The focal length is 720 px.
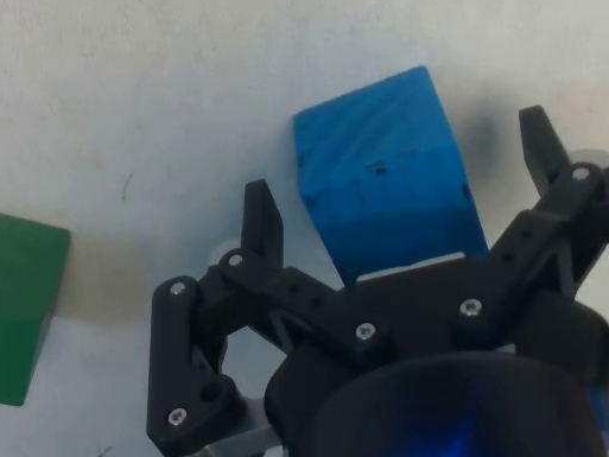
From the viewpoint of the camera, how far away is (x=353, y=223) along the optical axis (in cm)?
22.5

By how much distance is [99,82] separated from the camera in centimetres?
24.9

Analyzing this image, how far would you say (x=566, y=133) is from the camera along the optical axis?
10.55 inches

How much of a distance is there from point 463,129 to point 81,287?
168 millimetres

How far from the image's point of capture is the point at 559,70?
25.3 cm

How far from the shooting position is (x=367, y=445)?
0.365 ft

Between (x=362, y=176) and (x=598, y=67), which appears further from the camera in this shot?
(x=598, y=67)

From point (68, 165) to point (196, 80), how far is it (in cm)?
6.0

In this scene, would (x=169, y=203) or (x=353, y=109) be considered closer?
(x=353, y=109)

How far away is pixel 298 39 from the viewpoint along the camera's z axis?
0.242 meters

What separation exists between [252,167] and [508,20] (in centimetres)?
10.2

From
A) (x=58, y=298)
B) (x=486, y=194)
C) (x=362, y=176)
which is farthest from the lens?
(x=58, y=298)

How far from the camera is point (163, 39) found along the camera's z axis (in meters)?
0.241

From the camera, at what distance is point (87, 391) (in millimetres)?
345

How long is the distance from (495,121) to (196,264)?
0.428ft

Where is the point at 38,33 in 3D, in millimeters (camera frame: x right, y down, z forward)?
(-86, -63, 238)

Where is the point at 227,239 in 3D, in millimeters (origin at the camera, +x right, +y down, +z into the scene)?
(-31, 4, 291)

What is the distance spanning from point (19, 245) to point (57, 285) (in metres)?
0.021

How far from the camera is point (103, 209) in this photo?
28.1 centimetres

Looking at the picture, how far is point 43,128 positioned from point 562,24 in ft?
0.592

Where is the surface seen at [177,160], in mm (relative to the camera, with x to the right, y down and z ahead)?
(-47, -25, 268)

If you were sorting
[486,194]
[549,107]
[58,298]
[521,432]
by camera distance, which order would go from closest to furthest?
1. [521,432]
2. [549,107]
3. [486,194]
4. [58,298]

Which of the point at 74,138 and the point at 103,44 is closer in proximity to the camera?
the point at 103,44
